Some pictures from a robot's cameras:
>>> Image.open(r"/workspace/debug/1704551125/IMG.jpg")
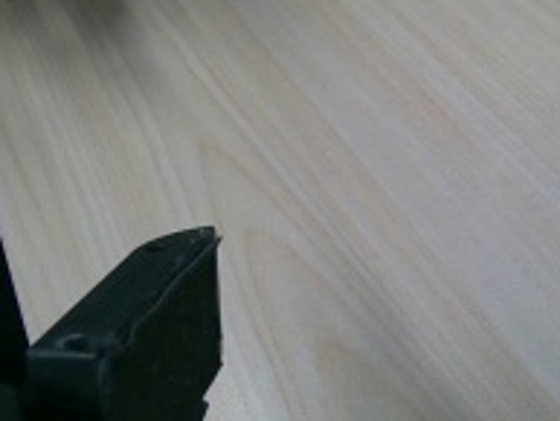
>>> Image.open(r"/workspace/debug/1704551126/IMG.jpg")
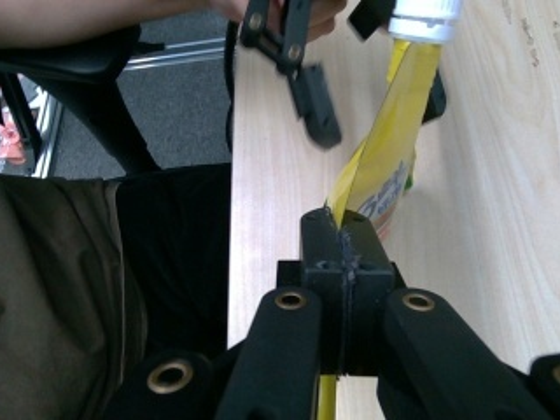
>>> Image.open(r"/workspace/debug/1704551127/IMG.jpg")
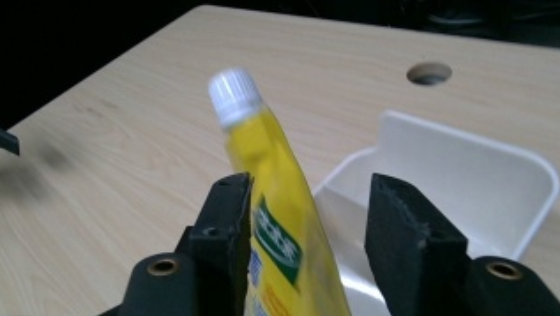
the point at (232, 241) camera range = 68 mm.
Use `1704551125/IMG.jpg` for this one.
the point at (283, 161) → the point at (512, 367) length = 94 mm.
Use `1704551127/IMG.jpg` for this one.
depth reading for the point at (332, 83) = 490 mm.
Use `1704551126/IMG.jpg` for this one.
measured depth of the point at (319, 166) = 319 mm.
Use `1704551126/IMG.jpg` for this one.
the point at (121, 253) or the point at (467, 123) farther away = The point at (121, 253).
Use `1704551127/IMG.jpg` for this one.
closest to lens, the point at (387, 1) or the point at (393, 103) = The point at (393, 103).
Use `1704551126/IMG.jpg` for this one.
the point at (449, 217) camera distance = 284 mm.
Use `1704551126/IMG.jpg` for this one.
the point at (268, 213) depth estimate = 315 mm.
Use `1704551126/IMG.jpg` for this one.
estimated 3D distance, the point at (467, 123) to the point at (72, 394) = 402 mm.
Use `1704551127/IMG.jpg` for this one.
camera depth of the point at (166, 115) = 536 mm.
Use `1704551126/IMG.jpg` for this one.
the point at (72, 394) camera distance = 327 mm.
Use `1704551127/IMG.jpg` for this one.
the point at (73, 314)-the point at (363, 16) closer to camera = The point at (73, 314).
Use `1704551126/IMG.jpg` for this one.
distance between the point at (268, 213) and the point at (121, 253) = 188 mm.
